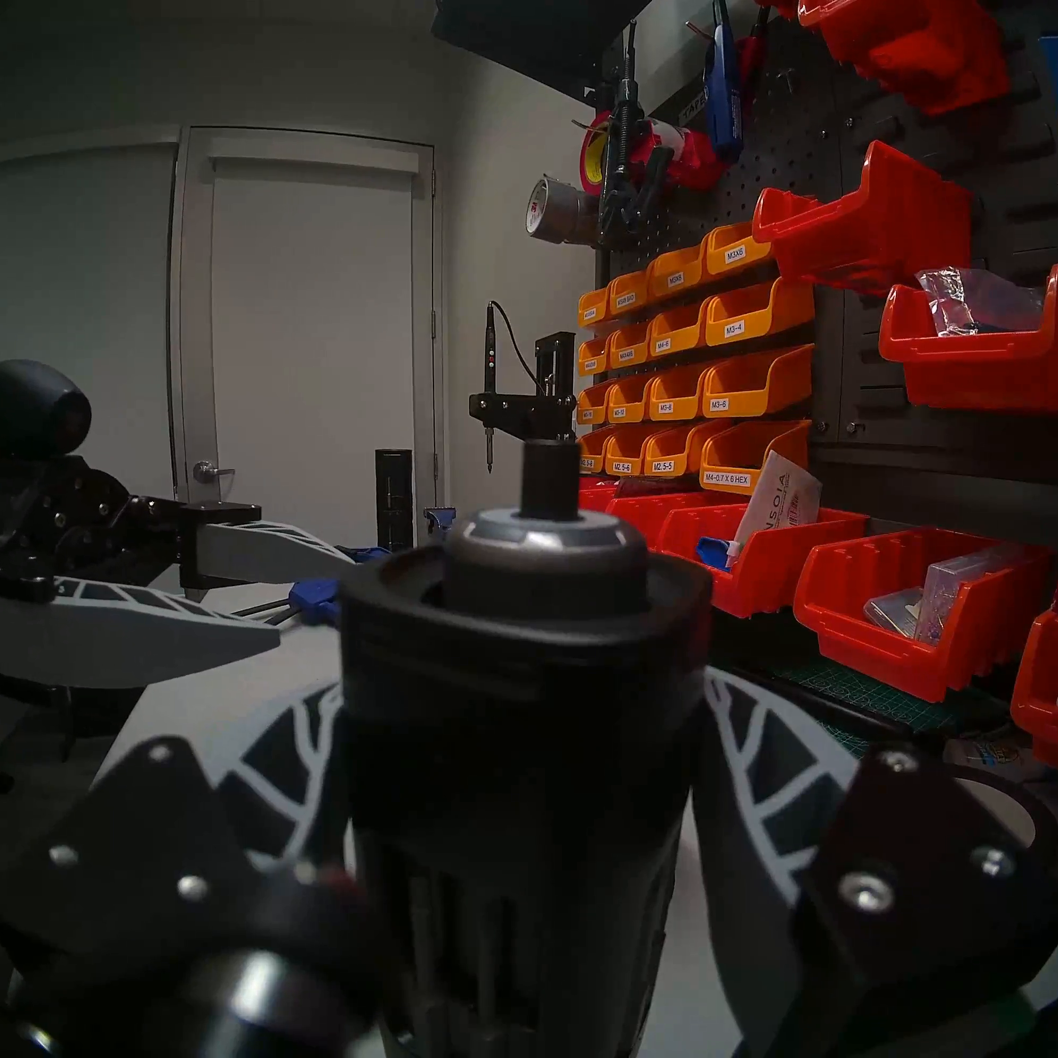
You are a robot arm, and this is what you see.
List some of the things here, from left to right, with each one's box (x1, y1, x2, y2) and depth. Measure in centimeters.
- white door: [173, 129, 439, 546], 213.7 cm
- orange plastic bin: [575, 380, 613, 426], 79.8 cm
- orange plastic bin: [603, 423, 664, 476], 73.6 cm
- red plastic bin: [606, 492, 721, 550], 55.9 cm
- orange plastic bin: [606, 323, 648, 368], 72.2 cm
- orange plastic bin: [642, 420, 732, 478], 65.9 cm
- orange plastic bin: [645, 363, 714, 421], 64.0 cm
- orange plastic bin: [648, 298, 712, 357], 62.7 cm
- red plastic bin: [658, 502, 868, 618], 39.2 cm
- orange plastic bin: [700, 344, 813, 418], 47.0 cm
- orange plastic bin: [700, 420, 811, 495], 56.5 cm
- orange plastic bin: [706, 278, 814, 346], 46.0 cm
- green cutting mat: [714, 611, 1009, 756], 53.6 cm
- red plastic bin: [753, 141, 971, 295], 29.8 cm
- red plastic bin: [794, 528, 1051, 702], 25.2 cm
- clear plastic bag: [916, 268, 1044, 336], 26.4 cm

